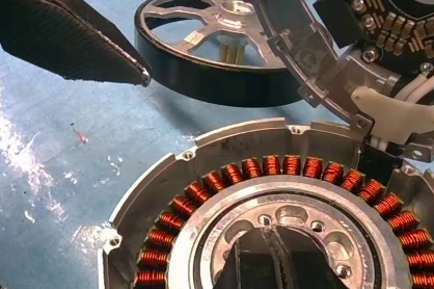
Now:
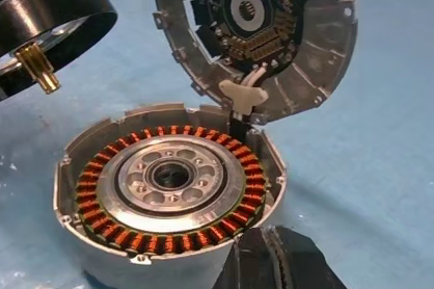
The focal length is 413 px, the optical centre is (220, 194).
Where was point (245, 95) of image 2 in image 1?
[402, 115]
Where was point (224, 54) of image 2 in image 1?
[365, 43]
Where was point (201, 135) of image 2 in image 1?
[318, 175]
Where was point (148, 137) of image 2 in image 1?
[236, 182]
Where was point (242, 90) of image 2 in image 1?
[397, 108]
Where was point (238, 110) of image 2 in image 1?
[381, 136]
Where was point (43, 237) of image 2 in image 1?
out of view
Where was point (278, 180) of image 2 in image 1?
out of view
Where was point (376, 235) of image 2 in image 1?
out of view
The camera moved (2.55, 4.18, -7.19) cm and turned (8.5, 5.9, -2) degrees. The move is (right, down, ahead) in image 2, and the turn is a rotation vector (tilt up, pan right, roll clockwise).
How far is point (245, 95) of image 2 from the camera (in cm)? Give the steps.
Same point in image 1: (402, 115)
Lens distortion: small
Corrected for the turn = (402, 115) rotated by (-8.5, -5.9, 2) degrees = (352, 184)
Disparity in x = 352 - 245 = 107 px
Pixels from centre = 352 - 220 = 132 px
Depth = (focal length × move right - pixels from centre × move ahead) / disparity = (413 × 2.55 - 132 × (-7.19)) / 107 = (1053.15 - (-949.08)) / 107 = 2002.23 / 107 = 18.7 cm
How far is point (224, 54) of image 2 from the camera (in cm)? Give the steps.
Same point in image 1: (365, 43)
Lens distortion: small
Corrected for the turn = (365, 43) rotated by (-8.5, -5.9, 2) degrees = (318, 117)
Disparity in x = 318 - 224 = 94 px
Pixels from centre = 318 - 220 = 98 px
Depth = (focal length × move right - pixels from centre × move ahead) / disparity = (413 × 2.55 - 98 × (-7.19)) / 94 = (1053.15 - (-704.62)) / 94 = 1757.77 / 94 = 18.7 cm
